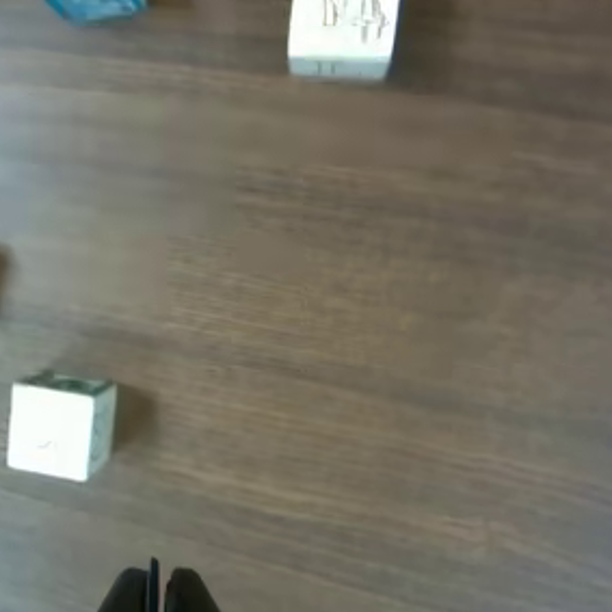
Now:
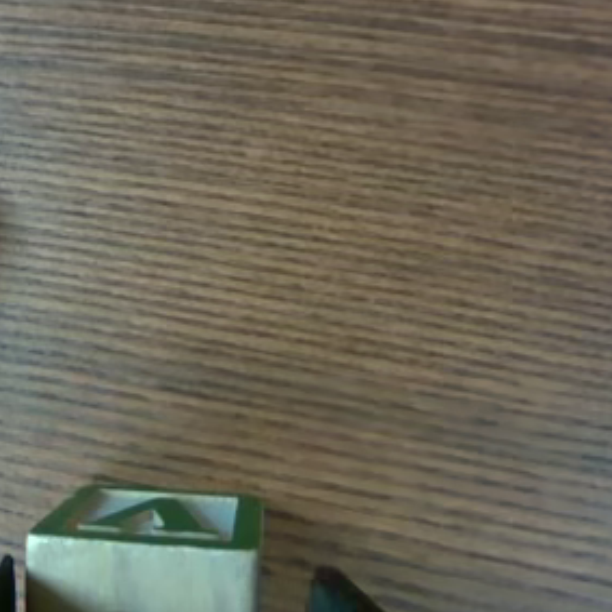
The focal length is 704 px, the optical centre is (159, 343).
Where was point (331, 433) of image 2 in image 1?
[151, 354]
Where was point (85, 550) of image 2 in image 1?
[37, 394]
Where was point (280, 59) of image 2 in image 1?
[127, 191]
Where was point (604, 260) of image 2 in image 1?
[260, 280]
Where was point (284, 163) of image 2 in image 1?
[129, 237]
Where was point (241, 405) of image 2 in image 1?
[113, 342]
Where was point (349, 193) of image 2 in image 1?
[156, 250]
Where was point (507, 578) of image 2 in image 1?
[222, 414]
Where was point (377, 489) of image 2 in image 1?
[170, 377]
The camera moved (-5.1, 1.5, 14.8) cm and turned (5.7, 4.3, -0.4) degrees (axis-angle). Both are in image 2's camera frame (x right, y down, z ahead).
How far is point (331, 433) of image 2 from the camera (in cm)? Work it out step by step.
Match in image 1: (151, 354)
Lens distortion: small
With the camera's turn undone = (151, 354) rotated by (-5.7, -4.3, 0.4) degrees = (97, 424)
Parallax in x = 97 − 331 = -234 px
Pixels from centre = 97 − 159 = -62 px
Depth = (focal length × move right − pixels from centre × move ahead) ÷ parallax = (704 × (-5.1) − (-62) × 14.8) ÷ (-234) = (-3590.4 − (-917.6)) ÷ (-234) = -2672.8 ÷ (-234) = 11.4 cm
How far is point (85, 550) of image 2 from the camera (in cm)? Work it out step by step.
Match in image 1: (37, 394)
Lens distortion: small
With the camera's turn undone = (37, 394) rotated by (-5.7, -4.3, 0.4) degrees = (-21, 466)
Parallax in x = -21 − 85 = -106 px
Pixels from centre = -21 − 159 = -180 px
Depth = (focal length × move right − pixels from centre × move ahead) ÷ parallax = (704 × (-5.1) − (-180) × 14.8) ÷ (-106) = (-3590.4 − (-2664)) ÷ (-106) = -926.4 ÷ (-106) = 8.7 cm
